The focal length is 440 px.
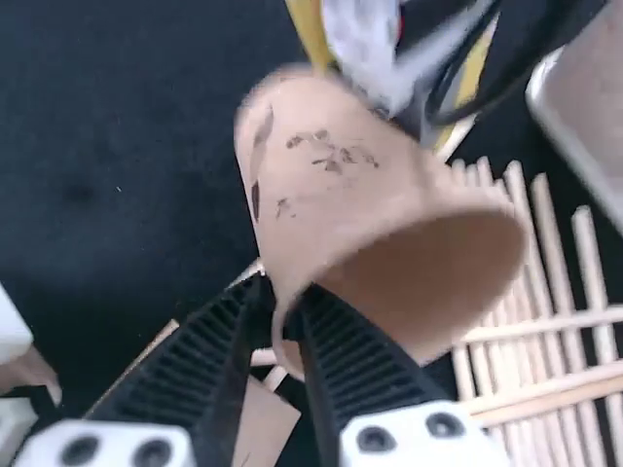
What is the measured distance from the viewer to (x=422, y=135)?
0.425 feet

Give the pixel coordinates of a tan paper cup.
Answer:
(360, 234)

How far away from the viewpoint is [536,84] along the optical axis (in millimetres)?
208

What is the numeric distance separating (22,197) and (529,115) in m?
0.231

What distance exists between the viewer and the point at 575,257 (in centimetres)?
19.2

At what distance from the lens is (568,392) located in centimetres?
17.6

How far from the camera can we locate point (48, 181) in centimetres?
19.5

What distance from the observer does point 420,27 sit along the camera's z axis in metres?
0.107

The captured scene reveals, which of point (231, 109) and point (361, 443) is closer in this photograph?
point (361, 443)

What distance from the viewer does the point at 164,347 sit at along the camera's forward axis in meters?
0.100

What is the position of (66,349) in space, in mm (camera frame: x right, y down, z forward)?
(-95, 49, 177)

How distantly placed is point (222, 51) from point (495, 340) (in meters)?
0.180

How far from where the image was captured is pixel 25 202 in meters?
0.192

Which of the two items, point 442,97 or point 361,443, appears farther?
point 442,97

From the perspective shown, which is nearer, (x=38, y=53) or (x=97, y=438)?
(x=97, y=438)

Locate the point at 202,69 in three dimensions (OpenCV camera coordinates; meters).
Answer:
(-0.049, -0.075, 0.212)

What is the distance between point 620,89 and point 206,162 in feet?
0.558

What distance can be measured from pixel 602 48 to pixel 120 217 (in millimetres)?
205
